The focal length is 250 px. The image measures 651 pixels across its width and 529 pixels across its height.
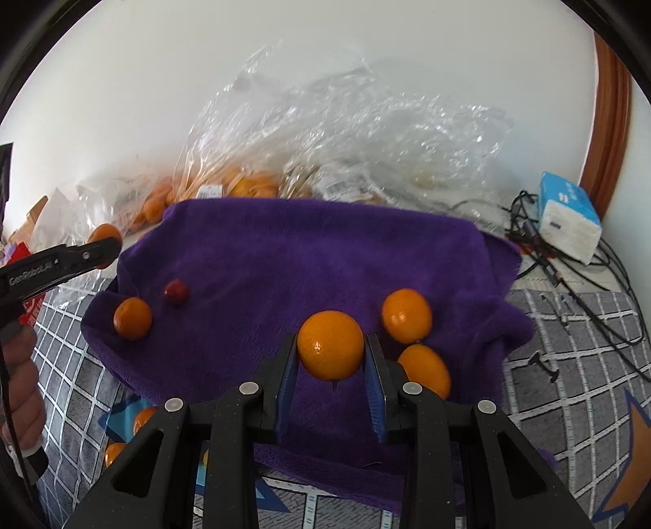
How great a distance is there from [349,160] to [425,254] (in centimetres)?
13.9

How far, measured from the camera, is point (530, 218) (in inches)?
9.97

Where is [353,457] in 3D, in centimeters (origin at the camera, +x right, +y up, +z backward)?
(1.2, -9.8, -11.1)

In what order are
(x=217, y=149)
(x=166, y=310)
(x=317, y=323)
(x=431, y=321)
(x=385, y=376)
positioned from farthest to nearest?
(x=217, y=149) > (x=166, y=310) > (x=431, y=321) > (x=317, y=323) > (x=385, y=376)

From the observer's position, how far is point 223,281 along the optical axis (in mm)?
208

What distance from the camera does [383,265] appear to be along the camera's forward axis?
20.2cm

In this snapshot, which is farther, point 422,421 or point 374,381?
point 374,381

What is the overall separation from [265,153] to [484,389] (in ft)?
1.098

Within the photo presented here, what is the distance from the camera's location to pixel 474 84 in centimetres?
22.3

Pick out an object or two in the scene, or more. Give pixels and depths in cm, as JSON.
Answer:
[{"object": "smooth orange", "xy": [330, 345], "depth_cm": 9.8}]

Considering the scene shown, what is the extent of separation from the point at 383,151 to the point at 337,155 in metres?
0.054

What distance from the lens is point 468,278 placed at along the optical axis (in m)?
0.164

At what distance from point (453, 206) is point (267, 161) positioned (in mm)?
236

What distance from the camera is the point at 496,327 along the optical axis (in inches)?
4.65

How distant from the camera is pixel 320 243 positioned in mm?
230

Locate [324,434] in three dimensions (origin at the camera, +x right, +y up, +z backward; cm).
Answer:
(-0.3, -8.8, -12.1)

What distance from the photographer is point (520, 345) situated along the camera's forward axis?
0.114 metres

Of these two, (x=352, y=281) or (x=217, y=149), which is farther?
(x=217, y=149)
